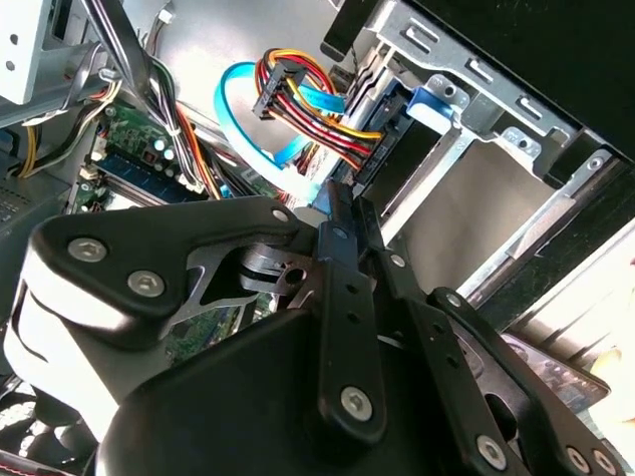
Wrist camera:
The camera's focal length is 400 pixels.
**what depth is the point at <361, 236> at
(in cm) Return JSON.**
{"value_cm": 13.3}

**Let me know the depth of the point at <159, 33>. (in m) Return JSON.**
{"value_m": 0.282}

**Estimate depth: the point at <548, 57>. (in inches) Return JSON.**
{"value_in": 4.7}

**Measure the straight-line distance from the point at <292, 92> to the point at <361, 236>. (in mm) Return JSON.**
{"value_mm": 62}

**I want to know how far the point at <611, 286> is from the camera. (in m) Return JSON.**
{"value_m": 0.362}

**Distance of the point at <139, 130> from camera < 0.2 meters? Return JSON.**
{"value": false}

